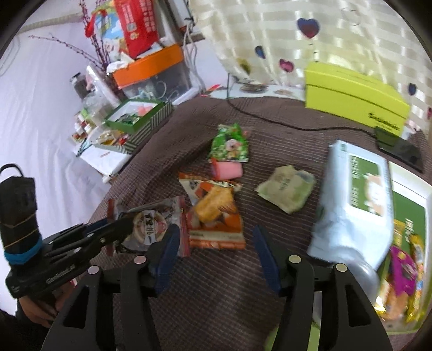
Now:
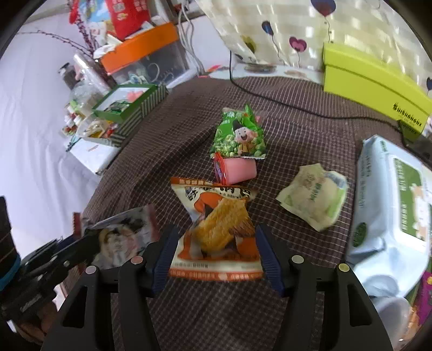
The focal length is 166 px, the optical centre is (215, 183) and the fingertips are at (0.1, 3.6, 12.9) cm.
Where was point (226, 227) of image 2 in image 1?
[217, 205]
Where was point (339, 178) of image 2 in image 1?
[307, 175]
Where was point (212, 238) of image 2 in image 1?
[206, 212]
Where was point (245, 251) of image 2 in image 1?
[230, 223]
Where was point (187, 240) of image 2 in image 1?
[189, 216]
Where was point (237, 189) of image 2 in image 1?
[226, 182]
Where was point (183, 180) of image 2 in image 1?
[188, 176]
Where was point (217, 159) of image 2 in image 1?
[212, 162]
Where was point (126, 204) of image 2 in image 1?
[140, 197]
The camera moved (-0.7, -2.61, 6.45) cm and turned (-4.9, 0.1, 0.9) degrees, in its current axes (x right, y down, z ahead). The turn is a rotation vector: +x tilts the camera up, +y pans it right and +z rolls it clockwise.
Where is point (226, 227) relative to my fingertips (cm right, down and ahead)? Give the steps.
Same point in image 1: (217, 205)
Lens distortion: small
Corrected for the turn = (217, 205) rotated by (4.9, -0.1, -0.9) degrees = (217, 191)
Shift in y = 191 − 227 = -36 px
Pixels from centre = 191 − 183 = 8 px
Depth = (focal length × move down − pixels from centre × move ahead) ÷ shift = (166 × (-2.61) − 8 × 6.45) ÷ (-36) = (-433.26 − 51.6) ÷ (-36) = -484.86 ÷ (-36) = 13.5 cm
Right of the camera = (x − centre x) × depth ÷ focal length = (226 − 215) × 13.5 ÷ 166 = 0.9 cm
Down from the camera = (y − centre y) × depth ÷ focal length = (227 − 183) × 13.5 ÷ 166 = 3.6 cm
From the fingertips = (right, down, depth) − fingertips = (0.9, 3.6, 13.5) − (0.1, 3.6, 12.9) = (0.8, 0.0, 0.6) cm
Between the fingers? maybe
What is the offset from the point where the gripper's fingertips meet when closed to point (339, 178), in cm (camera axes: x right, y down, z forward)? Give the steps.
Same point in image 1: (307, 175)
Lens distortion: too large to triangulate
Estimated depth ≈ 14.8 cm
Right of the camera ≈ 13.8 cm
Down from the camera ≈ -0.5 cm
From the fingertips = (right, down, depth) − fingertips = (13.8, -0.5, 14.8) − (0.1, 3.6, 12.9) = (13.7, -4.1, 1.9) cm
Between the fingers? no
